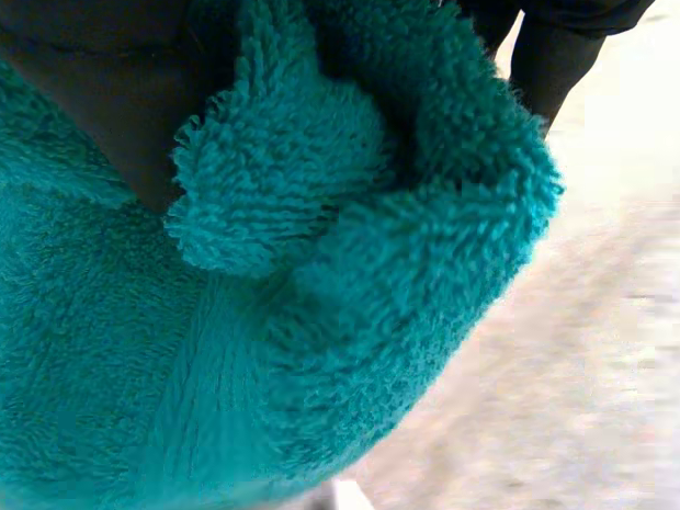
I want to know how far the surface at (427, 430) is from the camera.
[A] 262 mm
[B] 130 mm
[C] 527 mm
[C]
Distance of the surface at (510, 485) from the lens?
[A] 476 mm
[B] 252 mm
[A]
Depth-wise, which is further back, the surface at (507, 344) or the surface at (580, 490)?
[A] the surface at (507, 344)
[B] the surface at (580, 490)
[A]
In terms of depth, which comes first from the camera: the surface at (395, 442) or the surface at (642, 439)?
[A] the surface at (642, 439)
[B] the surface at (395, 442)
[A]
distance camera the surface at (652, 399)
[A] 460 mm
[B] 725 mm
[A]
